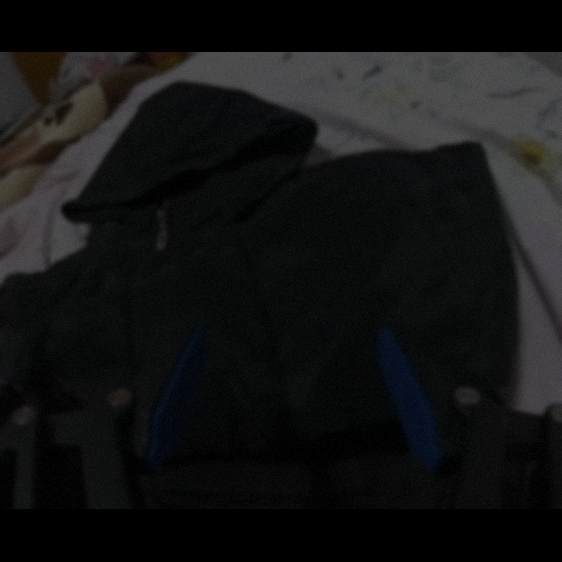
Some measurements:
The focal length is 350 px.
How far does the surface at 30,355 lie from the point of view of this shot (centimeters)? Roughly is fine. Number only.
20
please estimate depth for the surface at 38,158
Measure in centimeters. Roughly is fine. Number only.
69
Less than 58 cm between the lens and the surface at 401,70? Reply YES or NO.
YES
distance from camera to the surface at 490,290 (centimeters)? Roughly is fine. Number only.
16
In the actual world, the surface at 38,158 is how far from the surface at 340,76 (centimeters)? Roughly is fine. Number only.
77
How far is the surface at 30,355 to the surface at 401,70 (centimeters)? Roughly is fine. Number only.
51
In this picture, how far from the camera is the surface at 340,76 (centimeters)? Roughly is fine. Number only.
44
